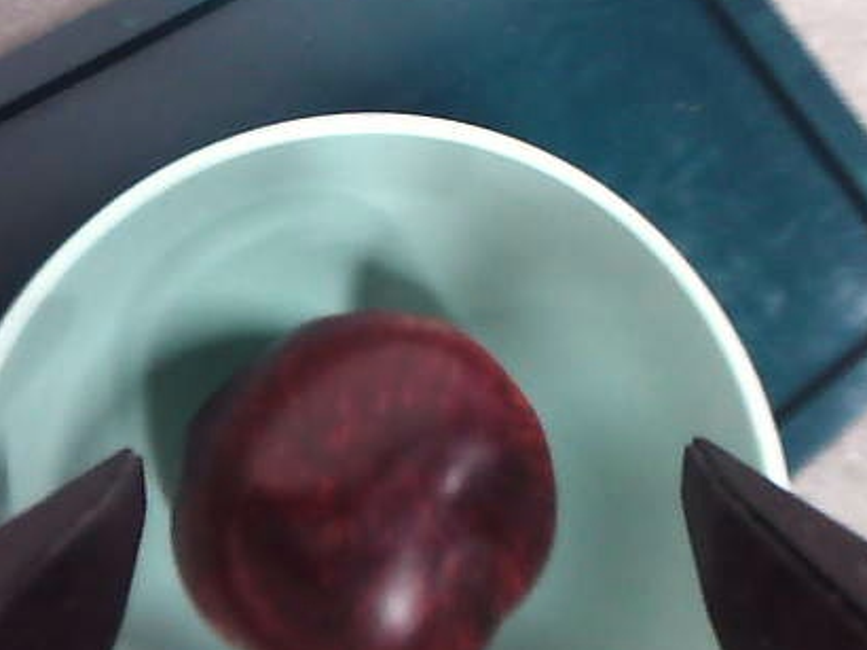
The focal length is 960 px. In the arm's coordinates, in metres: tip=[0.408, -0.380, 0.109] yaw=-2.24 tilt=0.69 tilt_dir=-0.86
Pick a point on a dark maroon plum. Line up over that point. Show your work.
Dark maroon plum: pixel (362, 507)
Spot straight below the gripper: (408, 480)
Gap right in the picture ≈ -0.007 m
Gap up in the picture ≈ -0.003 m
Picture right, in the arm's axes = (cos(yaw), sin(yaw)) = (cos(-2.24), sin(-2.24)) = (-0.620, -0.784)
Picture up, in the arm's axes = (-sin(yaw), cos(yaw)) = (0.784, -0.620)
Move = gap right × picture right + gap up × picture up = -0.007 × (-0.620, -0.784) + (-0.003) × (0.784, -0.620) = (0.002, 0.007) m
Target = tip + move = (0.408, -0.380) + (0.002, 0.007) = (0.410, -0.373) m
Length of the move = √(0.002² + 0.007²) = 0.007 m
Lined up to begin with (within 0.02 m)? 0.007 < 0.02, so yes
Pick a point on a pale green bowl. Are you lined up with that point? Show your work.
Pale green bowl: pixel (614, 305)
Spot straight below the gripper: (408, 480)
Gap right in the picture ≈ 0.037 m
Gap up in the picture ≈ 0.031 m
Picture right, in the arm's axes = (cos(yaw), sin(yaw)) = (cos(-2.24), sin(-2.24)) = (-0.620, -0.784)
Picture up, in the arm's axes = (-sin(yaw), cos(yaw)) = (0.784, -0.620)
Move = gap right × picture right + gap up × picture up = 0.037 × (-0.620, -0.784) + 0.031 × (0.784, -0.620) = (0.001, -0.048) m
Target = tip + move = (0.408, -0.380) + (0.001, -0.048) = (0.409, -0.428) m
Length of the move = √(0.001² + (-0.048)²) = 0.048 m
Lined up (within 0.02 m)? 0.048 ≥ 0.02, so no
